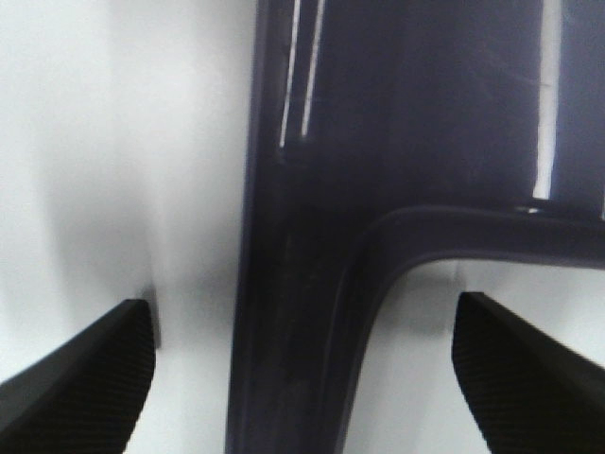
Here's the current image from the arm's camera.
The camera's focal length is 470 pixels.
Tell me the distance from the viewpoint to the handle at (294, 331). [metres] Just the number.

0.123

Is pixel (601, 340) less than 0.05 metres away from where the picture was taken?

No.

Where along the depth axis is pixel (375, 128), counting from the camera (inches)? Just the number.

4.0

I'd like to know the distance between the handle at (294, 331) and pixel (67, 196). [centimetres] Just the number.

6.4

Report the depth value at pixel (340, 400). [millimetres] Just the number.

132

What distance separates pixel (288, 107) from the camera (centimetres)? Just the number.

9.9

